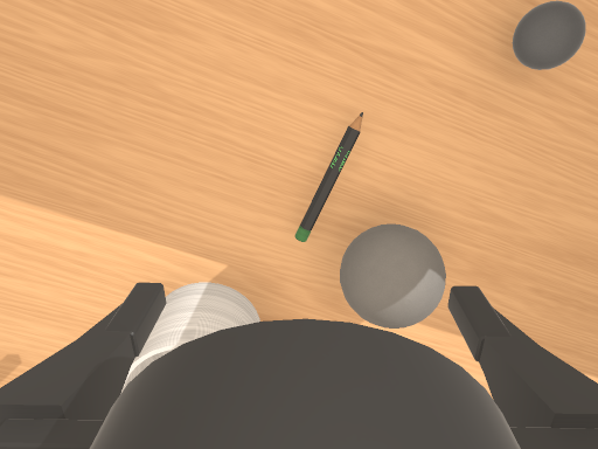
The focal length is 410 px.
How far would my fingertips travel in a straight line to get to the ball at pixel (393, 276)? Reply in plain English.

Estimated at 13.7 centimetres.

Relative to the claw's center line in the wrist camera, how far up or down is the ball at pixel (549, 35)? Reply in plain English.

That's 7.5 centimetres up, gripper frame.

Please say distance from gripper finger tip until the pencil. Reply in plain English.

17.2 centimetres.

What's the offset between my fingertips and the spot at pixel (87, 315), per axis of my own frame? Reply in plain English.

17.6 centimetres left, 12.8 centimetres down and 15.4 centimetres forward, gripper frame.

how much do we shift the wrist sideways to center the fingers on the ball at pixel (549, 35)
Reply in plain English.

Around 14.4 centimetres right.

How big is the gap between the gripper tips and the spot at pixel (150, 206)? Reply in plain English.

About 20.7 centimetres from the spot at pixel (150, 206).

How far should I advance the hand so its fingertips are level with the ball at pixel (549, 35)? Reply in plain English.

16.2 centimetres.

